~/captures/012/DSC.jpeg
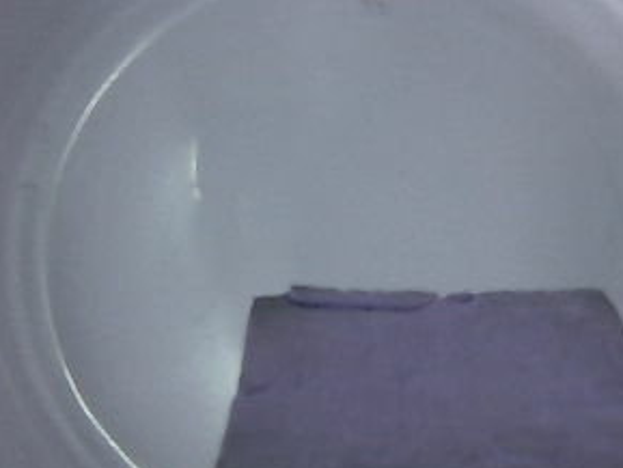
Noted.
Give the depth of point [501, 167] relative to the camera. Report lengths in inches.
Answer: Around 8.3 inches.
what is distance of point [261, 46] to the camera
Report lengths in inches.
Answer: Around 8.0 inches.
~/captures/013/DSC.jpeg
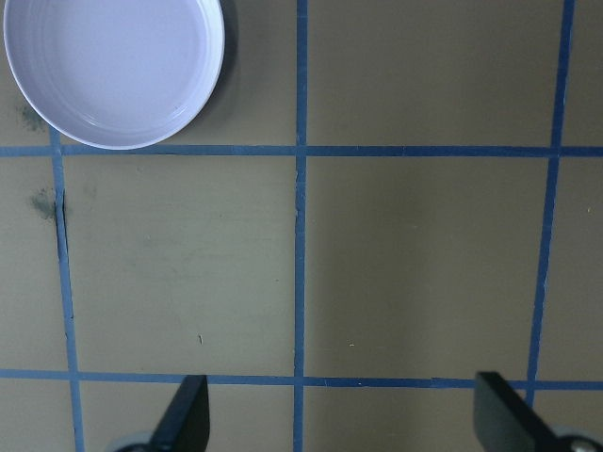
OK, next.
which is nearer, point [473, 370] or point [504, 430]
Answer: Point [504, 430].
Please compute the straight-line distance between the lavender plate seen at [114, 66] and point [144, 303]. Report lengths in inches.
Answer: Around 9.2 inches.
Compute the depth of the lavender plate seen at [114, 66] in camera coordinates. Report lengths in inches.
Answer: Around 16.0 inches.
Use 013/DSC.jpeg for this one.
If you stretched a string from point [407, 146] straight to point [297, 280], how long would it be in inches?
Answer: Around 6.6 inches.
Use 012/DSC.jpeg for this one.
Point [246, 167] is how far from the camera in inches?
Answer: Around 8.3 inches.
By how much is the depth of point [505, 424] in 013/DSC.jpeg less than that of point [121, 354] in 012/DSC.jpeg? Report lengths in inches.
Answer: 3.9 inches.
